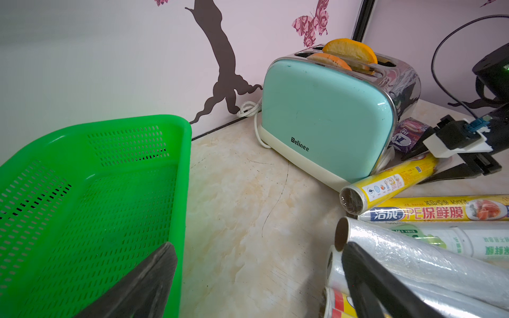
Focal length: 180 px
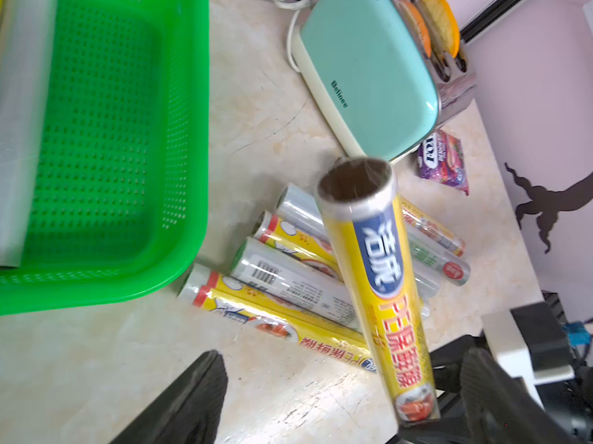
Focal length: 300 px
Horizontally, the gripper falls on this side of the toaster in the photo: left
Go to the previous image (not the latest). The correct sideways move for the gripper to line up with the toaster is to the right.
